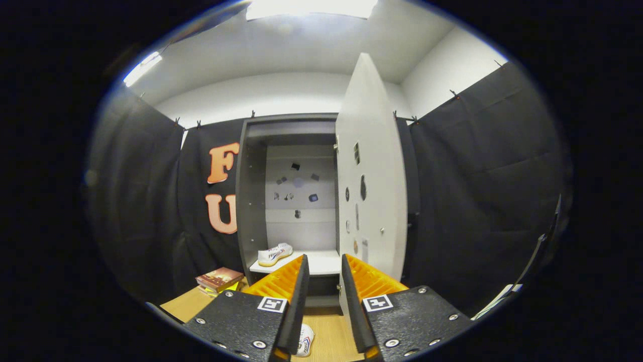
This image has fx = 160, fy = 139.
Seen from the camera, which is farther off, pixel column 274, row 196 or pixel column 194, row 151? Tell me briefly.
Pixel column 194, row 151, by depth.
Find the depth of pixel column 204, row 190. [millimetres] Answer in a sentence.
I'd say 860 millimetres.
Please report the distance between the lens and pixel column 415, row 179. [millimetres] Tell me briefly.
1066 millimetres or so.
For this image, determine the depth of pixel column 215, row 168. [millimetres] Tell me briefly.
About 888 millimetres.
